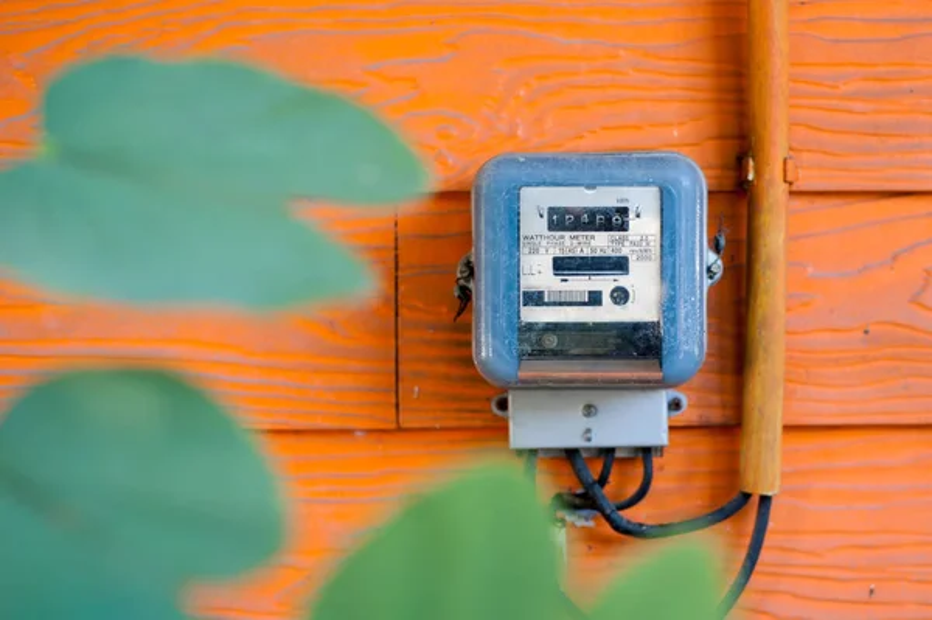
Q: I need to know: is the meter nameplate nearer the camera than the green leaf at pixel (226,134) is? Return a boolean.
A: false
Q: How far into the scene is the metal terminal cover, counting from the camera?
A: 78.2 cm
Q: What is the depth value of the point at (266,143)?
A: 35.9 cm
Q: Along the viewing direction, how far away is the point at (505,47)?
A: 79.2 cm
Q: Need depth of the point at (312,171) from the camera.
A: 36.2 cm
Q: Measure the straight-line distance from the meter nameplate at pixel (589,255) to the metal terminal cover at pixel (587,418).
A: 10.2 cm
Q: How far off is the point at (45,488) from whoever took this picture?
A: 35.8 cm
